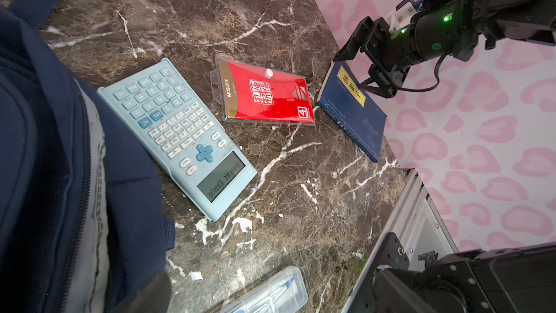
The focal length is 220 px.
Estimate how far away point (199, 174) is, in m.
0.230
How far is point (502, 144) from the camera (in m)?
0.430
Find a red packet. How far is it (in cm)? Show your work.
Position in the image: (259, 94)
Endpoints: (261, 122), (264, 67)
Span in the image = sqrt((264 - 261)^2 + (122 - 67)^2) = 55 px
True span ≈ 8.6 cm
Distance = focal length * true span / span in the image = 220 * 8.6 / 55 = 34.4 cm
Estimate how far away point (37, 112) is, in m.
0.133
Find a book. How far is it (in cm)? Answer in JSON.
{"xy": [349, 105], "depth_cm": 43.4}
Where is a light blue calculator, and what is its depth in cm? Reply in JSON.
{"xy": [155, 101], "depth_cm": 22.2}
